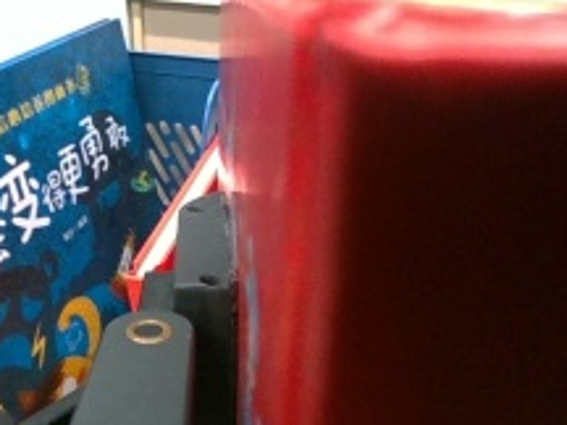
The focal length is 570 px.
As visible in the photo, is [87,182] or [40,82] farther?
[87,182]

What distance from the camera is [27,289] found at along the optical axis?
0.251m

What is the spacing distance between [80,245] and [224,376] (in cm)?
22.2

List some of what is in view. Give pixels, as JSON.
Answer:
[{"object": "red cover", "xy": [494, 271]}]

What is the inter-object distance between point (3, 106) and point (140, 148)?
12.5 centimetres

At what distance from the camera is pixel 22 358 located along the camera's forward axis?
249mm

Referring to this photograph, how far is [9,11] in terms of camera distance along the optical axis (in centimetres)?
147.7

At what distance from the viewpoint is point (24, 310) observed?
0.822 ft

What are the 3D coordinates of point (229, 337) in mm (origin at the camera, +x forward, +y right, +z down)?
(91, -9, 20)

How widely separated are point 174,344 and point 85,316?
24.3cm

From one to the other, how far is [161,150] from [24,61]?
14.7 centimetres

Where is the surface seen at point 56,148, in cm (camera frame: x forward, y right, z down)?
(27.0, -11.2, -3.2)

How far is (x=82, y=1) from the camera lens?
1.442m

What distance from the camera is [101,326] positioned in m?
0.314

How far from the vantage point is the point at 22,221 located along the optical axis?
0.807 ft

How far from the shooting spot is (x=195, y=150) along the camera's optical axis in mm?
382
